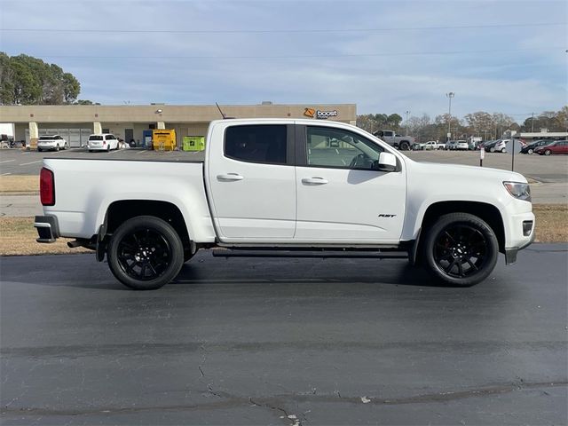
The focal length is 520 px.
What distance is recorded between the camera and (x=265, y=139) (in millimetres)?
6156

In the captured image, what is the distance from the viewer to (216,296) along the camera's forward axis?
5934mm

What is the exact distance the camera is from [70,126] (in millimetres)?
70750

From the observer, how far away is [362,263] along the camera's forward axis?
7.55 metres

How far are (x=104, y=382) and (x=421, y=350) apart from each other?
8.29 feet

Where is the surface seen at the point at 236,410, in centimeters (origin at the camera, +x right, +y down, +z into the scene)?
(-31, 129, 341)

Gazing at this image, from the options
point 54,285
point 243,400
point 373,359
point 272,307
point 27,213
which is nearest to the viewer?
point 243,400

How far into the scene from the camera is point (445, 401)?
11.4 ft

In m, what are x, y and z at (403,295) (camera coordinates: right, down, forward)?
(1.36, 0.93, 5.93)

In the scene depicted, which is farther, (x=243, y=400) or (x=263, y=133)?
(x=263, y=133)

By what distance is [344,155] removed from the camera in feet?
20.1

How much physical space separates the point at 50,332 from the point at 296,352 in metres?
2.37

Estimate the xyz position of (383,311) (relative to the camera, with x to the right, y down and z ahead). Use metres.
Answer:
(1.02, 1.01, 5.34)

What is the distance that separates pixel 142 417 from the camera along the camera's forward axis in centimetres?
333

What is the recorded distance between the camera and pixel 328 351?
4355mm

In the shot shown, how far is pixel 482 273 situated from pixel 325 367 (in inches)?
113

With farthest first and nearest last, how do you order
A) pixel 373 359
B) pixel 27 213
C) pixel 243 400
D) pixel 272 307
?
pixel 27 213 > pixel 272 307 > pixel 373 359 > pixel 243 400

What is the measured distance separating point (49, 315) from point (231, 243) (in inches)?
81.9

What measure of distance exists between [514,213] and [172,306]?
3974 mm

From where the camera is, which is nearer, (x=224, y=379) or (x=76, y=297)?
(x=224, y=379)

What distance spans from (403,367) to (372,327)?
0.88 metres

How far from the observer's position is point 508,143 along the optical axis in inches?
850

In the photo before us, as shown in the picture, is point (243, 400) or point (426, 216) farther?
point (426, 216)
